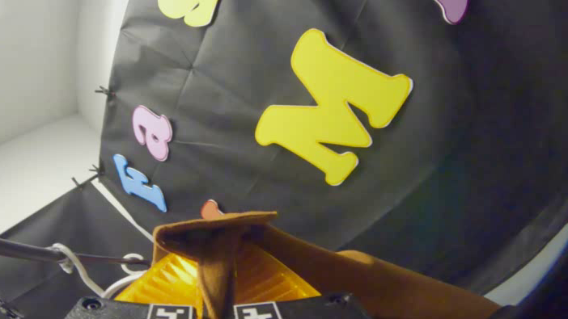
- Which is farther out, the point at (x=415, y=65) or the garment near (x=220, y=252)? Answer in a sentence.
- The more distant is the point at (x=415, y=65).
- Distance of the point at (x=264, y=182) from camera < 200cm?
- Yes.
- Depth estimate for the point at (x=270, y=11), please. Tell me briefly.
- 54.4cm.
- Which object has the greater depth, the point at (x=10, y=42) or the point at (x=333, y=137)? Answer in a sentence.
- That's the point at (x=10, y=42).
